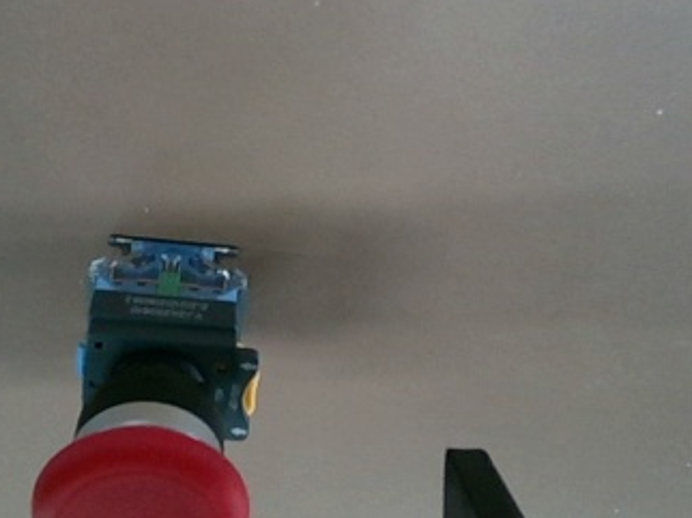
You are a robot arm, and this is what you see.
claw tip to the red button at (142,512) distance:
2 cm
